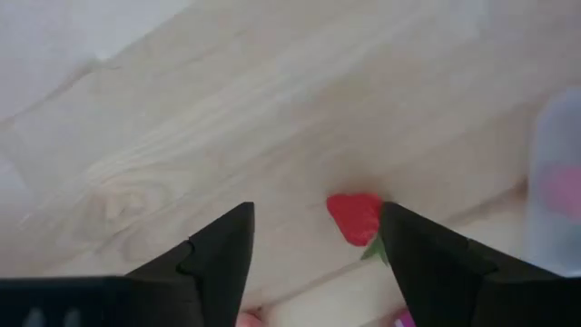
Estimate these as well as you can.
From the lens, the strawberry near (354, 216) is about 18 cm away.
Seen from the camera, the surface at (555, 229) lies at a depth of 19 cm.
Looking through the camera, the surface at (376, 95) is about 18 cm away.
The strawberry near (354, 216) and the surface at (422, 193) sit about 5 cm from each other.
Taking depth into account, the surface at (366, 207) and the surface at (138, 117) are 15 cm apart.
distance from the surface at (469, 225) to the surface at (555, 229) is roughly 5 cm
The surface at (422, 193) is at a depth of 19 cm.
